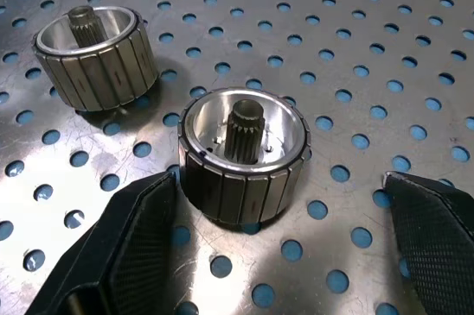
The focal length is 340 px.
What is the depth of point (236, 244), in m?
0.098
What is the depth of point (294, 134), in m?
0.095
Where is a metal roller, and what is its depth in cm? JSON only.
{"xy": [243, 139], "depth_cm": 8.7}
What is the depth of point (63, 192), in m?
0.106
